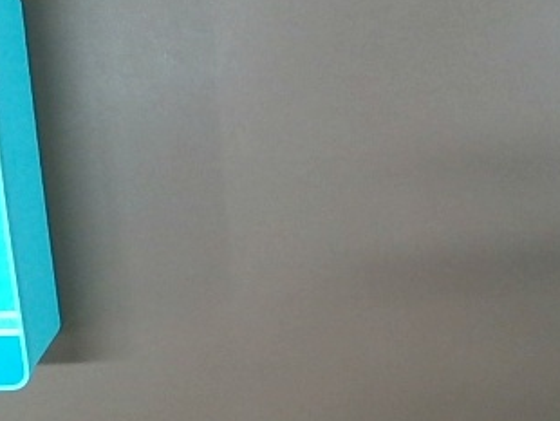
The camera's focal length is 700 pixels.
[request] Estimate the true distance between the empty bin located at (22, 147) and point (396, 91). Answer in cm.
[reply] Roughly 31.2 cm.
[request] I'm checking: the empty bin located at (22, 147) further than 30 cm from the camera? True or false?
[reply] True.
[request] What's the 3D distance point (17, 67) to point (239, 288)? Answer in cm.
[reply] Roughly 26.1 cm.
